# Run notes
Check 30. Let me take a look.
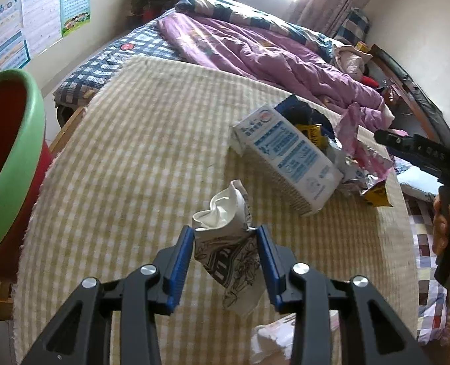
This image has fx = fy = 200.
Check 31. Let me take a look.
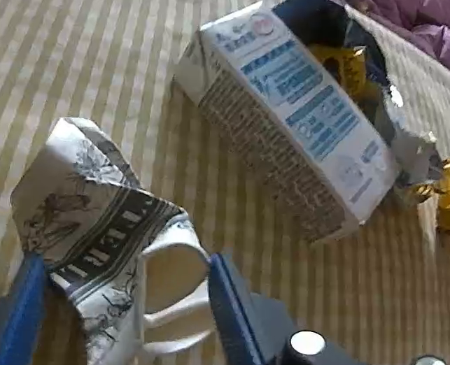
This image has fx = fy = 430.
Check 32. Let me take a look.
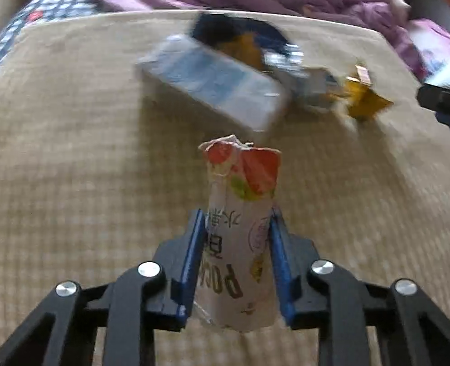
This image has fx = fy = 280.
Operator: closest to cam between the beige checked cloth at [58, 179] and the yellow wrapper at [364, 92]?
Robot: the beige checked cloth
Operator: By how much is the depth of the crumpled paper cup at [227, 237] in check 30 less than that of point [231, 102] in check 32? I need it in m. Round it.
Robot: 0.07 m
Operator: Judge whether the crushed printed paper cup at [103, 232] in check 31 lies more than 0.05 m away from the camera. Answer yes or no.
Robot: yes
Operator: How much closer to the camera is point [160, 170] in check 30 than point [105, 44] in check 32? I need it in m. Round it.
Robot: 0.07 m
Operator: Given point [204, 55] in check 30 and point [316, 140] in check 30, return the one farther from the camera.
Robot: point [204, 55] in check 30
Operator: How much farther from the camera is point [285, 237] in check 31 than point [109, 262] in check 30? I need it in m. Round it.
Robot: 0.07 m
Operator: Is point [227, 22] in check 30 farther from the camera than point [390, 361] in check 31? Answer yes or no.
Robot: yes
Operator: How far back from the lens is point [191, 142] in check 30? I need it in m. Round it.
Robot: 0.20 m
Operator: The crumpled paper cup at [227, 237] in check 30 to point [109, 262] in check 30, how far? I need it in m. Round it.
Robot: 0.10 m
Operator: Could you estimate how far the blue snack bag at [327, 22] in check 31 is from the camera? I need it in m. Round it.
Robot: 0.22 m
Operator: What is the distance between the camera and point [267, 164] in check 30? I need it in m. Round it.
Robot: 0.18 m
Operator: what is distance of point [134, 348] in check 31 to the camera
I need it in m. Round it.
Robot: 0.12 m
